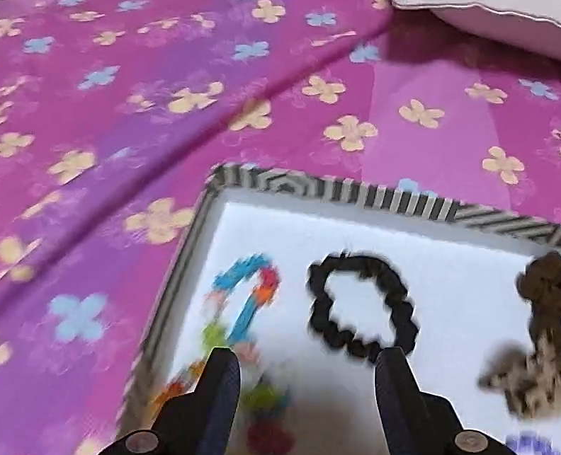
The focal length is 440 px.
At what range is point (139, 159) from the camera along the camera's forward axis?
0.288m

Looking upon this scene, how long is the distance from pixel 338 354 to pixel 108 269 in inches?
5.96

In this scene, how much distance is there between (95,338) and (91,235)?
0.247 feet

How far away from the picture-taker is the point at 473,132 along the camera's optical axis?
34.7 cm

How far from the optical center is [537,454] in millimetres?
184

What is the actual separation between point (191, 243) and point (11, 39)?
43.5cm

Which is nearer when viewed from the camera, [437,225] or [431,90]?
[437,225]

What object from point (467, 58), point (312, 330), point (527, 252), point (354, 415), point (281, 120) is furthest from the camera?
point (467, 58)

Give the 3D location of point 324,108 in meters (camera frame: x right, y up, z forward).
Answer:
(0.036, 0.101, 0.359)

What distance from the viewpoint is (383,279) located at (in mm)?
242

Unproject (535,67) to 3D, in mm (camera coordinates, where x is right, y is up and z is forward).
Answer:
(298, 195, 429)

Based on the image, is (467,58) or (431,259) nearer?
(431,259)

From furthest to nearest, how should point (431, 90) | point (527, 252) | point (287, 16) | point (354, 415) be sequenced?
1. point (287, 16)
2. point (431, 90)
3. point (527, 252)
4. point (354, 415)

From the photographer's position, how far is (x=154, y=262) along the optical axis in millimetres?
265

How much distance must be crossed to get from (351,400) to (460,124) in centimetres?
26.0

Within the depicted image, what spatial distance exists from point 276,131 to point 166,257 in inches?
5.40

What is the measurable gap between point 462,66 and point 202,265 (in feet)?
1.129

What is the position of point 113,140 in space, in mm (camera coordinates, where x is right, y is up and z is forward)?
(-136, 71, 332)

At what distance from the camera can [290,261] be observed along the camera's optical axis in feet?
0.860

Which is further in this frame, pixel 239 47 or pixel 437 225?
pixel 239 47

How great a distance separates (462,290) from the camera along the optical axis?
0.821ft

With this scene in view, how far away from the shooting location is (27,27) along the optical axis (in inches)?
17.83

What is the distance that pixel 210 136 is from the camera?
0.327 metres
